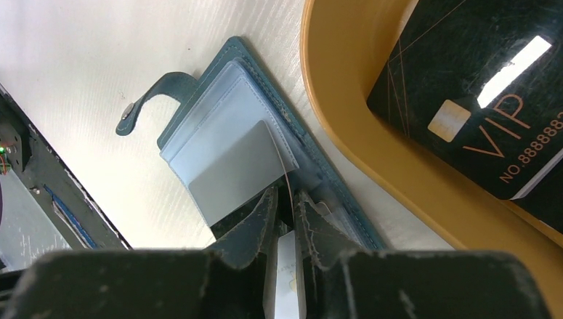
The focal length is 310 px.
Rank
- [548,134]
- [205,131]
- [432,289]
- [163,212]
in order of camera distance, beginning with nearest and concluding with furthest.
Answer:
[432,289] → [548,134] → [205,131] → [163,212]

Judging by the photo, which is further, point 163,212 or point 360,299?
point 163,212

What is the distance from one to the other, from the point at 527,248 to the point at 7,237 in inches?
29.37

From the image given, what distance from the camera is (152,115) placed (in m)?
0.212

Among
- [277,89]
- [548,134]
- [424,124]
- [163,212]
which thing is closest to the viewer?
[548,134]

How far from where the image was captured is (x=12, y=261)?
618 mm

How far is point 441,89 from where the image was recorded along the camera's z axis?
93mm

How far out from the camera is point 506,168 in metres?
0.086

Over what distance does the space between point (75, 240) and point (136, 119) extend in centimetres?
23.8

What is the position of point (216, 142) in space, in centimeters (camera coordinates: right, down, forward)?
(-3.5, -0.9, 17.1)

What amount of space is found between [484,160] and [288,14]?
9.5 cm

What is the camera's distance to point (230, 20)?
0.151m

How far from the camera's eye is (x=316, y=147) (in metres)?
0.140

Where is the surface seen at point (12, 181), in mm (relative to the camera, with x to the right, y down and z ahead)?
(-372, 30, 442)

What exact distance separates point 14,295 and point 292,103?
4.93 inches

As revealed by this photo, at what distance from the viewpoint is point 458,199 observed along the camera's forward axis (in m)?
0.094

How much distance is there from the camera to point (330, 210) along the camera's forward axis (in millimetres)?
142

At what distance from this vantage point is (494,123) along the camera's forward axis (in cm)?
8.6

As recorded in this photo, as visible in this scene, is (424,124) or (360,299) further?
(424,124)

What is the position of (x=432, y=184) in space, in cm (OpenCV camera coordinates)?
(4.6, 0.8, 9.5)

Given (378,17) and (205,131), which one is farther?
(205,131)

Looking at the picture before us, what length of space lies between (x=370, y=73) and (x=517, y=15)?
43 millimetres

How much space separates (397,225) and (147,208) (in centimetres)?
20.1
